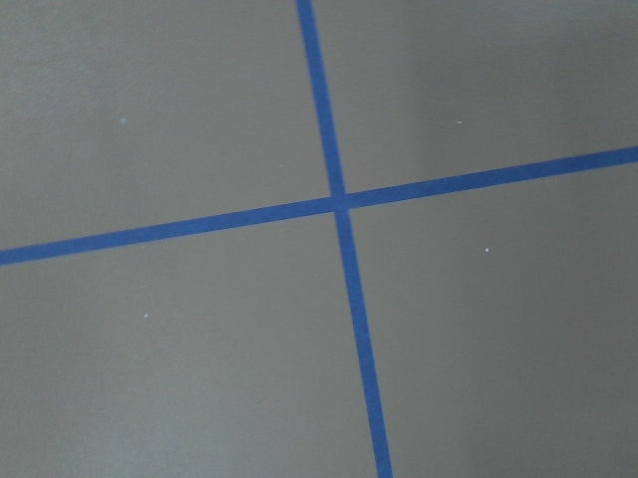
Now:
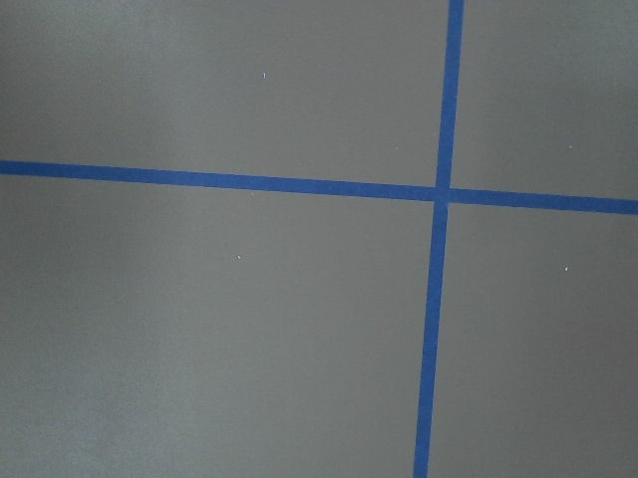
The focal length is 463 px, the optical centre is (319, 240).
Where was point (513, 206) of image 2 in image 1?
[416, 197]
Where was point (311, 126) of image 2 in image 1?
[187, 163]
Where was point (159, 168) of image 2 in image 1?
[40, 243]
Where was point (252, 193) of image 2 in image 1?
[143, 246]
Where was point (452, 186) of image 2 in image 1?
[348, 192]
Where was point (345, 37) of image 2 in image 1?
[199, 61]
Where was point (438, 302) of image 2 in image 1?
[362, 314]
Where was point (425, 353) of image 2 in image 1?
[362, 369]
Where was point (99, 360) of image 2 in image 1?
[29, 456]
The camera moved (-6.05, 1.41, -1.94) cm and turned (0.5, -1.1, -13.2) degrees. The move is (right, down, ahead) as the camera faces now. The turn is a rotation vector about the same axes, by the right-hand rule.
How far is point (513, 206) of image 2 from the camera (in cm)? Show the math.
Same point in image 1: (416, 197)
Lens distortion: small
With the camera's turn undone = (416, 197) rotated by (-0.5, 1.1, 13.2) degrees = (432, 225)
Shift in x = 432 - 513 = -81 px
Pixels from centre = 432 - 319 = 113 px
Depth = (focal length * move right - pixels from centre * move ahead) / shift = (463 * (-6.05) - 113 * (-1.94)) / (-81) = (-2801.15 - (-219.22)) / (-81) = -2581.93 / (-81) = 31.9 cm
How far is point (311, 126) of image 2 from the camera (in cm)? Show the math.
Same point in image 1: (187, 163)
Lens distortion: small
With the camera's turn undone = (187, 163) rotated by (-0.5, 1.1, 13.2) degrees = (217, 141)
Shift in x = 217 - 311 = -94 px
Pixels from centre = 217 - 319 = -102 px
Depth = (focal length * move right - pixels from centre * move ahead) / shift = (463 * (-6.05) - (-102) * (-1.94)) / (-94) = (-2801.15 - 197.88) / (-94) = -2999.03 / (-94) = 31.9 cm
